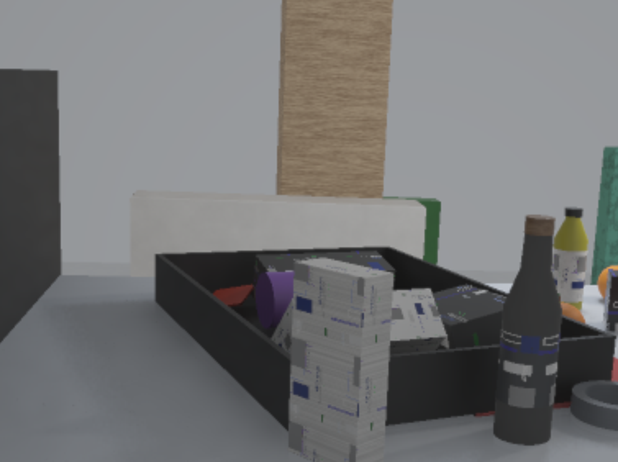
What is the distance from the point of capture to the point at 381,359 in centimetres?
84.4

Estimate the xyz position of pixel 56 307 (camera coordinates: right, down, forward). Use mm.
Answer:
(-373, 115, 1436)

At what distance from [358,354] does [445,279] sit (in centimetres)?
62.1

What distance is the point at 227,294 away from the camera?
4.739 ft

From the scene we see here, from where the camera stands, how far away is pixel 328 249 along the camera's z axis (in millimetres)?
1568

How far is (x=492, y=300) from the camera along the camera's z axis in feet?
3.84

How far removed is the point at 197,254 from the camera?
1.49 meters

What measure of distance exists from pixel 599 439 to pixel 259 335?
14.91 inches

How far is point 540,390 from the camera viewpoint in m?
0.92

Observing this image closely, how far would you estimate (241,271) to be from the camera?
151.7cm

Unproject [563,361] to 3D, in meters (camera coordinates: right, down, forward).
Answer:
(0.290, 0.149, 1.044)

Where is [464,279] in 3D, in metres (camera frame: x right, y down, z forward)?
(0.230, 0.072, 1.369)

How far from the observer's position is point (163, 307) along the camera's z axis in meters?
1.43

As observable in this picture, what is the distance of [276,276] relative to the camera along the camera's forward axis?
1282 millimetres
